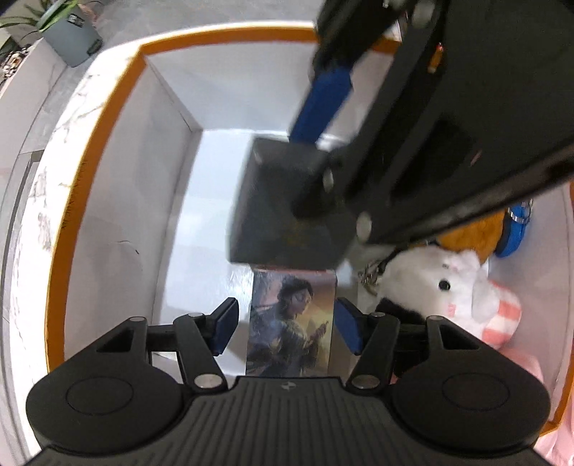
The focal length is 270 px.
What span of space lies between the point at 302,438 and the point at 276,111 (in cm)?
24.2

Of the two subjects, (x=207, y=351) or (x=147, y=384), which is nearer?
(x=147, y=384)

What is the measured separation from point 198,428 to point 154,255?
18.0cm

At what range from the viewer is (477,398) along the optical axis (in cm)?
4.4

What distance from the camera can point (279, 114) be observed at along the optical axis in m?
0.228

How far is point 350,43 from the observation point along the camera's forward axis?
0.383ft

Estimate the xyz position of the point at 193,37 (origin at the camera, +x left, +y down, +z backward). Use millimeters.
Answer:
(70, -151, -148)

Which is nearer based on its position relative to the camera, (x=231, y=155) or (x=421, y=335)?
(x=421, y=335)

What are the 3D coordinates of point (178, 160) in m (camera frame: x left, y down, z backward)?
(0.098, -0.071, -0.219)

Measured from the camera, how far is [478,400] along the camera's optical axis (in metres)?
0.043

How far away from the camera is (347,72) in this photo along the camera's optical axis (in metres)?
0.131

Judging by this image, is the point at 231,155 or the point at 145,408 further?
the point at 231,155

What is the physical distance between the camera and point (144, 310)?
0.187 meters

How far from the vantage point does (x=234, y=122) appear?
233 mm

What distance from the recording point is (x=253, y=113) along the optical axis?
22.7cm

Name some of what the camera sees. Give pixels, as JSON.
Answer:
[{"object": "white plush toy", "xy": [441, 286]}, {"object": "grey bin", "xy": [73, 39]}, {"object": "blue ring", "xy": [513, 229]}, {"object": "picture card", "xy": [290, 322]}, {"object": "dark grey box", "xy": [283, 200]}]

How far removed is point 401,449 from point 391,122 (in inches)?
3.24
